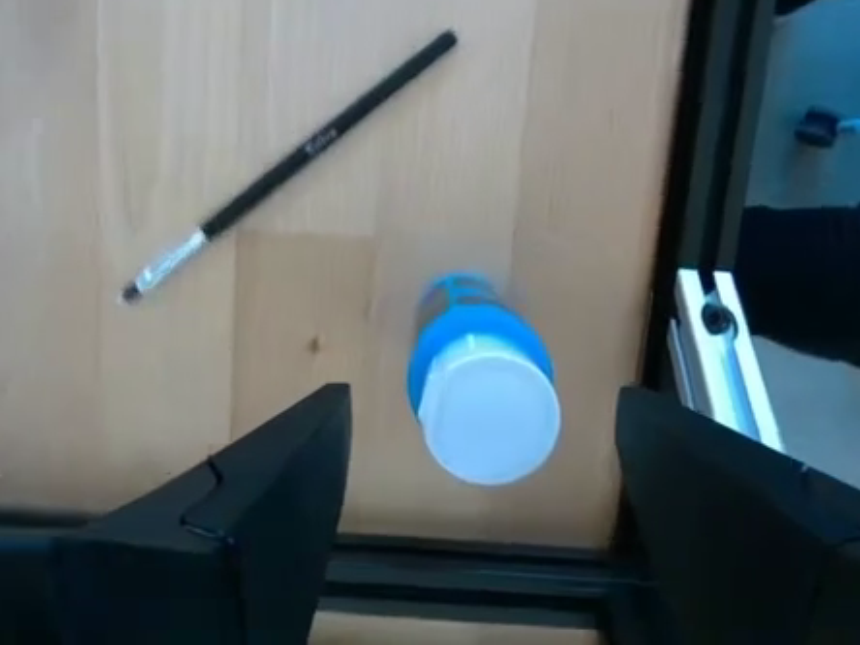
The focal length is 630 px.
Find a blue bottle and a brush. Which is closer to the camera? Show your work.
Blue bottle: pixel (481, 378), depth ≈ 12.0 cm
Brush: pixel (291, 161), depth ≈ 20.4 cm
Depths: 12.0 < 20.4
Closer to the camera: blue bottle
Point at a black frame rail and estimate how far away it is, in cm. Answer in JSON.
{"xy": [694, 179], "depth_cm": 21.1}
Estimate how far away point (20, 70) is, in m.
0.201
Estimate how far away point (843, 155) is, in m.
0.957
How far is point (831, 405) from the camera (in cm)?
100.2
